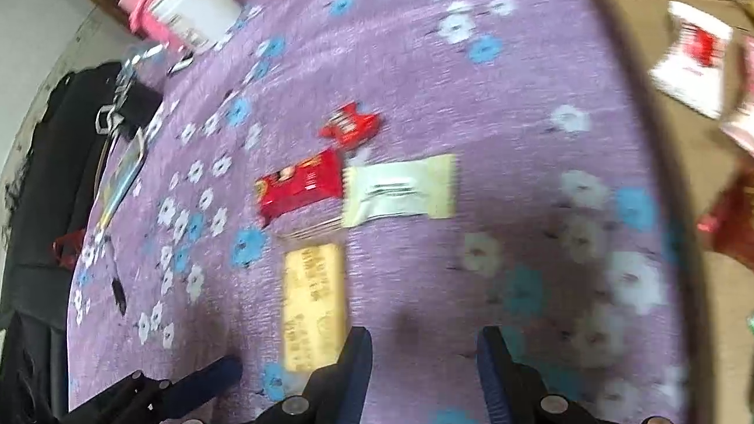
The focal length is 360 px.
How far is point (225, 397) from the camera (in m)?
0.181
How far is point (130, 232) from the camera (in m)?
0.280
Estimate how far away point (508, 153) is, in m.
0.168
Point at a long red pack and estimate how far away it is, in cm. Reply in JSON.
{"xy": [300, 189], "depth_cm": 18.9}
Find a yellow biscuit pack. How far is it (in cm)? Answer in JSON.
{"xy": [313, 306], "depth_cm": 16.8}
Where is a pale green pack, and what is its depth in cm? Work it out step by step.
Location: (402, 195)
Endpoints: (396, 162), (400, 215)
Size in the image = √((400 - 396)² + (215 - 162)²) = 53 px
True size ≈ 2.5 cm
Depth = focal length · true size / size in the image = 360 · 2.5 / 53 = 17.0 cm
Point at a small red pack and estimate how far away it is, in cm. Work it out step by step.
Location: (351, 125)
Endpoints: (337, 147), (363, 111)
Size in the image = √((363 - 337)² + (147 - 111)²) = 44 px
True size ≈ 2.5 cm
Depth = focal length · true size / size in the image = 360 · 2.5 / 44 = 20.5 cm
